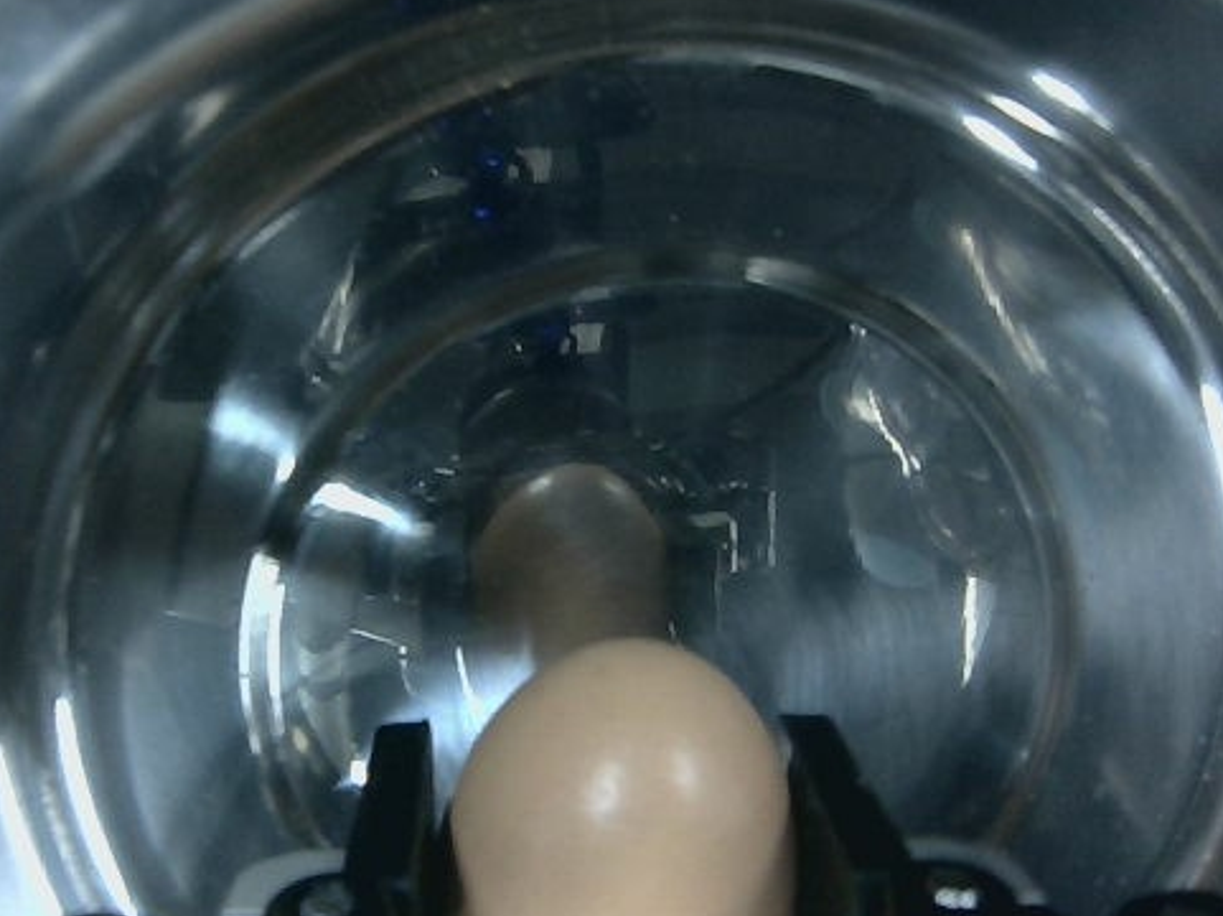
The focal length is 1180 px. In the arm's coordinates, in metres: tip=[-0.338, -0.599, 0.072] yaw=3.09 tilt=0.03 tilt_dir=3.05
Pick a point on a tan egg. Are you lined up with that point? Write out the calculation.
Tan egg: pixel (619, 805)
Going straight down, the gripper lands at: (601, 794)
Offset right in the picture ≈ -0.001 m
Offset up in the picture ≈ 0.011 m
Picture right, in the arm's axes = (cos(yaw), sin(yaw)) = (cos(3.09), sin(3.09)) = (-0.999, 0.052)
Picture up, in the arm's axes = (-sin(yaw), cos(yaw)) = (-0.052, -0.999)
Move = offset right × picture right + offset up × picture up = -0.001 × (-0.999, 0.052) + 0.011 × (-0.052, -0.999) = (0.000, -0.011) m
Target = tip + move = (-0.338, -0.599) + (0.000, -0.011) = (-0.338, -0.610) m
Length of the move = √(0.000² + (-0.011)²) = 0.011 m
Lined up (within 0.02 m)? 0.011 < 0.02, so yes
